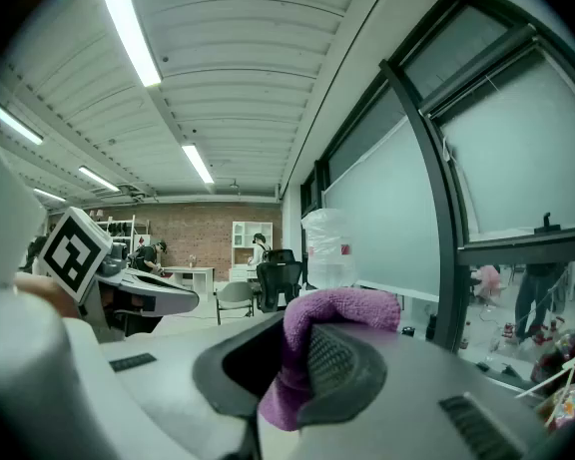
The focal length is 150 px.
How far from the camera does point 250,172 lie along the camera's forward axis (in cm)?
321.0

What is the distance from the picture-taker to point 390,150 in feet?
3.164

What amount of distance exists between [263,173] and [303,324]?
11.547 ft

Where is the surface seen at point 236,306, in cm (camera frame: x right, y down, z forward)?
(-64.7, 94.8, 171.3)

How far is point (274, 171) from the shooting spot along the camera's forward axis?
10.576 ft

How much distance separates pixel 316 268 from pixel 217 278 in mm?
3504

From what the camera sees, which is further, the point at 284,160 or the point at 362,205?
the point at 284,160

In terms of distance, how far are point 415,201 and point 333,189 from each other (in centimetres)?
126.7

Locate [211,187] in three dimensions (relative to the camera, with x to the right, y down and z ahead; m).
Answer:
(-1.842, -1.037, 3.403)

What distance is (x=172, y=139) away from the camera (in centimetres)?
173.0

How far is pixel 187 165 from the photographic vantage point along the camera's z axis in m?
2.626

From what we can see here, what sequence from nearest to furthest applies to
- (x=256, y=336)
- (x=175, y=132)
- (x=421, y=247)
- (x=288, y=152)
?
(x=256, y=336), (x=421, y=247), (x=175, y=132), (x=288, y=152)

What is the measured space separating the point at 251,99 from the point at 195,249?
137.24 inches

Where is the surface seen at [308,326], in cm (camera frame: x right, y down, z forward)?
(1.2, 5.7, 7.9)

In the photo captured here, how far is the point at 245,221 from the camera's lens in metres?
3.845

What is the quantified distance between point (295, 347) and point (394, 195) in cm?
123.0

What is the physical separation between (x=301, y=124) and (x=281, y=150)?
75.8 cm

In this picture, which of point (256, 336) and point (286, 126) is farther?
point (286, 126)

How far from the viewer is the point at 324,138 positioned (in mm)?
1859

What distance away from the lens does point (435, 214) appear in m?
0.641

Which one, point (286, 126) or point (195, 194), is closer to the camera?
point (286, 126)

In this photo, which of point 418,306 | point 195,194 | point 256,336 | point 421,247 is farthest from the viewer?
point 195,194

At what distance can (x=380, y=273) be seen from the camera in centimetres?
109.6
